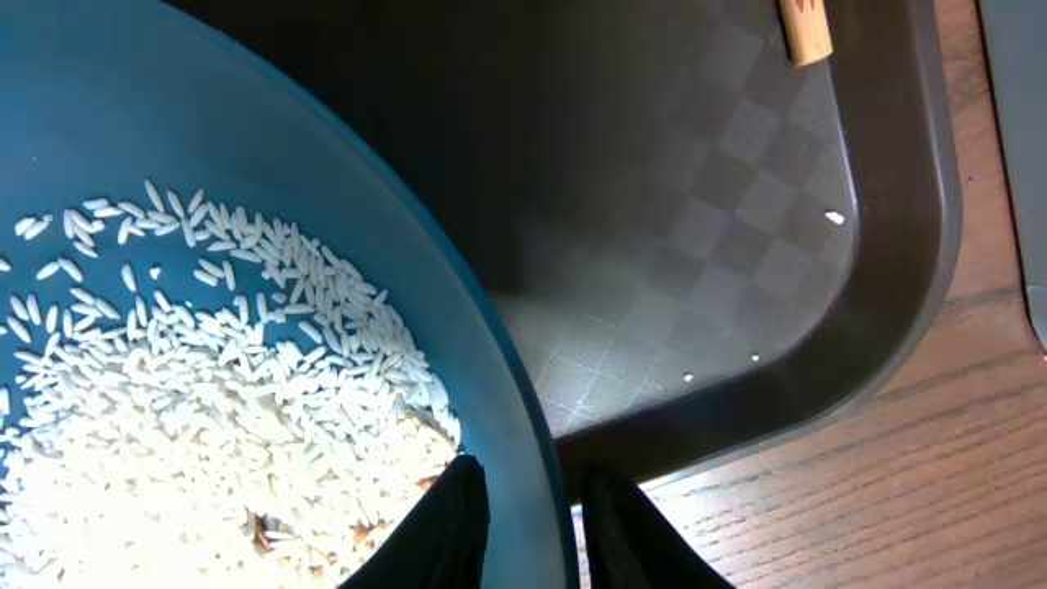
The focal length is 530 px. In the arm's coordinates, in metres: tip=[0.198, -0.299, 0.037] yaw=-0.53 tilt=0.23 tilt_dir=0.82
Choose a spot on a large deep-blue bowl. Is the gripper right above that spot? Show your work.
Large deep-blue bowl: at (139, 98)
Going straight down, the gripper lands at: (514, 385)
Error right in the picture ≈ -0.073 m
Error up in the picture ≈ 0.066 m
Picture right, in the arm's axes = (cos(yaw), sin(yaw)) = (cos(-0.53), sin(-0.53)) = (0.863, -0.506)
Picture up, in the arm's axes = (-sin(yaw), cos(yaw)) = (0.506, 0.863)
Move = error right * picture right + error up * picture up = -0.073 * (0.863, -0.506) + 0.066 * (0.506, 0.863) = (-0.030, 0.094) m
New position = tip + move = (0.198, -0.299) + (-0.030, 0.094) = (0.168, -0.205) m
Distance to move = sqrt((-0.030)^2 + 0.094^2) = 0.099 m
Lined up (within 0.02 m)? 0.099 >= 0.02, so no
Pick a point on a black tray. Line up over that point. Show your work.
Black tray: at (630, 161)
Going straight down, the gripper lands at: (514, 385)
Error right in the picture ≈ 0.026 m
Error up in the picture ≈ 0.056 m
Picture right, in the arm's axes = (cos(yaw), sin(yaw)) = (cos(-0.53), sin(-0.53)) = (0.863, -0.506)
Picture up, in the arm's axes = (-sin(yaw), cos(yaw)) = (0.506, 0.863)
Move = error right * picture right + error up * picture up = 0.026 * (0.863, -0.506) + 0.056 * (0.506, 0.863) = (0.051, 0.035) m
New position = tip + move = (0.198, -0.299) + (0.051, 0.035) = (0.249, -0.264) m
Distance to move = sqrt(0.051^2 + 0.035^2) = 0.062 m
Lined up before moving (within 0.02 m)? 0.062 >= 0.02, so no
